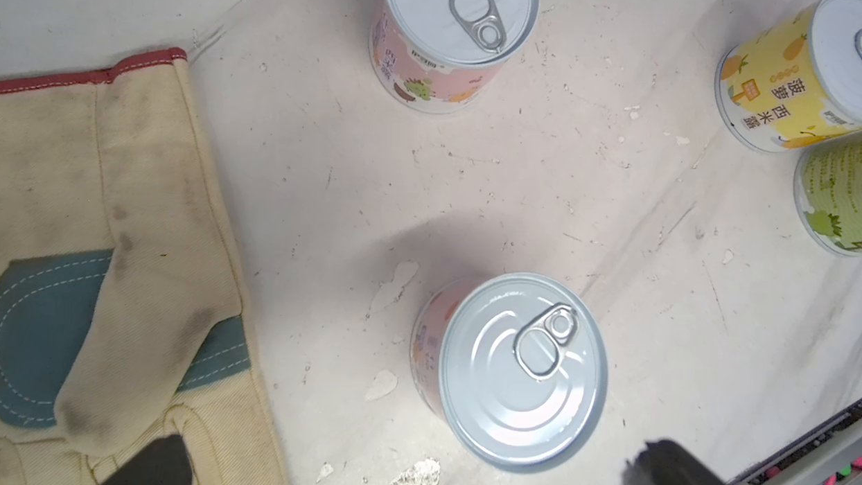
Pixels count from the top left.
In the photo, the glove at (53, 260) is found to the left of the gripper.
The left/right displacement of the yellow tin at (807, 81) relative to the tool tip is 0.213 m to the right.
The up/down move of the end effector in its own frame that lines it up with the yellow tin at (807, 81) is 0.028 m up.
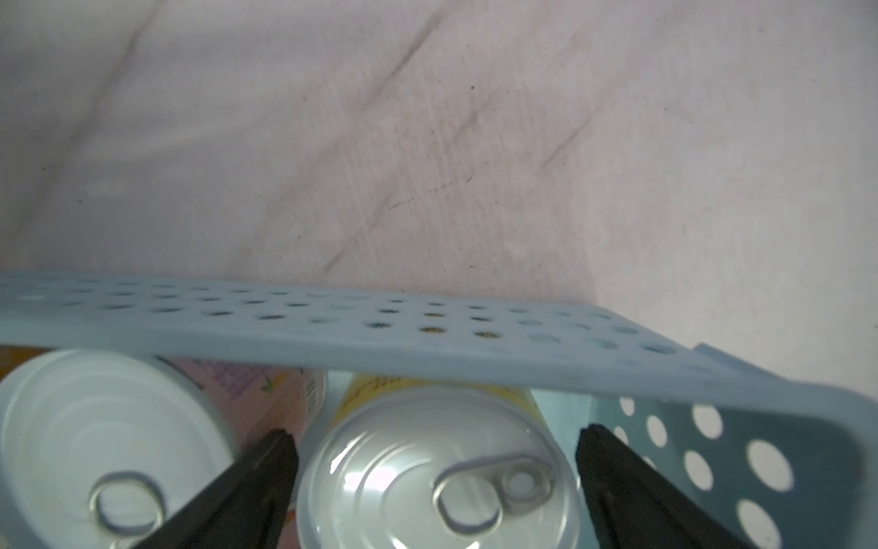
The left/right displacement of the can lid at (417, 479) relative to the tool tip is 0.005 m to the left.
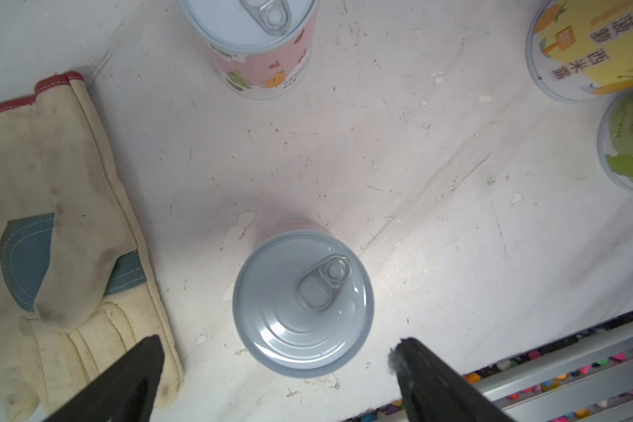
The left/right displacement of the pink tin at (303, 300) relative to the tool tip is 0.011 m to the right.
